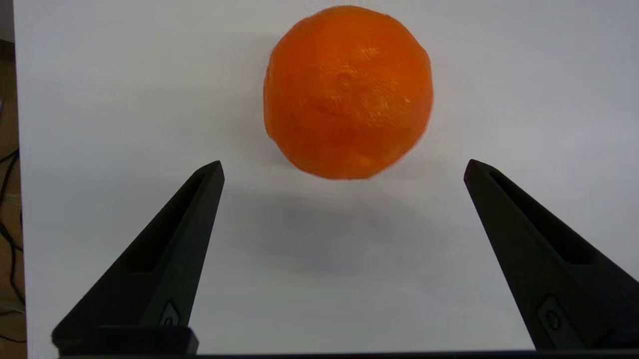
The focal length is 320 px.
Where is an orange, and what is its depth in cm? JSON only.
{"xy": [349, 83], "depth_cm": 11.4}
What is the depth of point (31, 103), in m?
0.189
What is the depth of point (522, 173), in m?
0.194
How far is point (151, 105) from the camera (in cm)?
18.9
